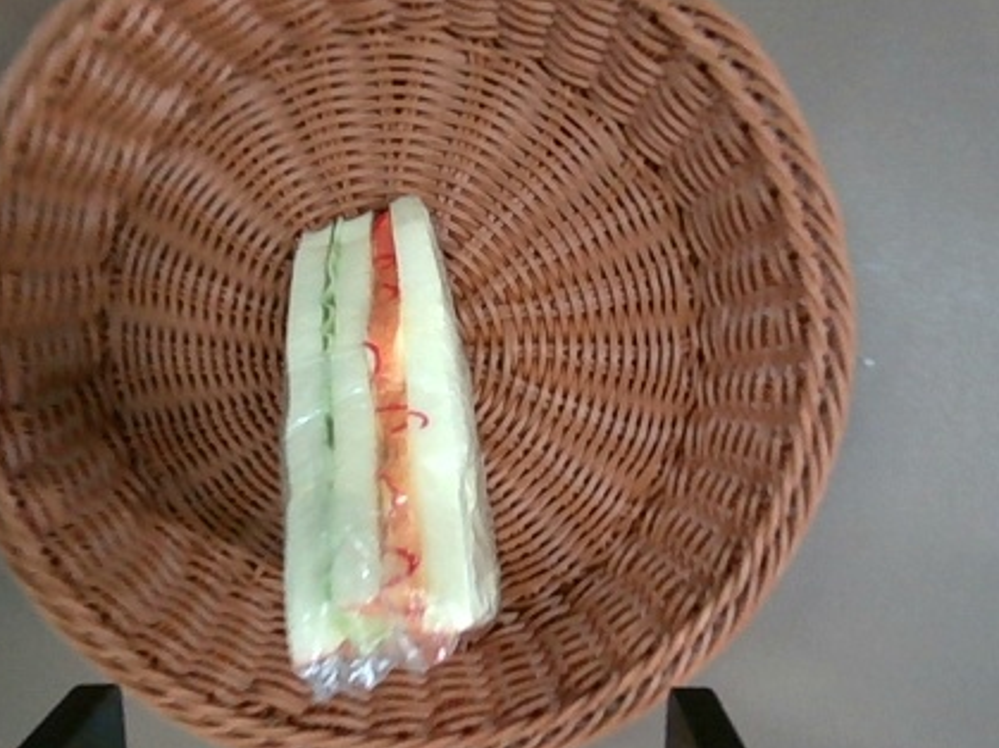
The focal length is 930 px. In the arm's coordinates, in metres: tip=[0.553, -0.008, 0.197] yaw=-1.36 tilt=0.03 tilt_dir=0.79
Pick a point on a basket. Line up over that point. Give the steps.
Basket: pixel (656, 179)
Going straight down, the gripper lands at: (427, 568)
Gap right in the image ≈ 0.076 m
Gap up in the image ≈ 0.107 m
Image right, in the arm's axes = (cos(yaw), sin(yaw)) = (cos(-1.36), sin(-1.36)) = (0.209, -0.978)
Image up, in the arm's axes = (-sin(yaw), cos(yaw)) = (0.978, 0.209)
Move = gap right * image right + gap up * image up = 0.076 * (0.209, -0.978) + 0.107 * (0.978, 0.209) = (0.121, -0.052) m
Target = tip + move = (0.553, -0.008) + (0.121, -0.052) = (0.674, -0.060) m
Length of the move = sqrt(0.121^2 + (-0.052)^2) = 0.132 m
Already lined up (within 0.02 m)? 0.132 >= 0.02, so no
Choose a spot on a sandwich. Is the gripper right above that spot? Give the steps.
Sandwich: pixel (382, 465)
Going straight down, the gripper lands at: (427, 568)
Gap right in the image ≈ -0.013 m
Gap up in the image ≈ 0.023 m
Image right, in the arm's axes = (cos(yaw), sin(yaw)) = (cos(-1.36), sin(-1.36)) = (0.209, -0.978)
Image up, in the arm's axes = (-sin(yaw), cos(yaw)) = (0.978, 0.209)
Move = gap right * image right + gap up * image up = -0.013 * (0.209, -0.978) + 0.023 * (0.978, 0.209) = (0.020, 0.018) m
Target = tip + move = (0.553, -0.008) + (0.020, 0.018) = (0.573, 0.010) m
Length of the move = sqrt(0.020^2 + 0.018^2) = 0.027 m
Lined up (within 0.02 m)? 0.027 >= 0.02, so no
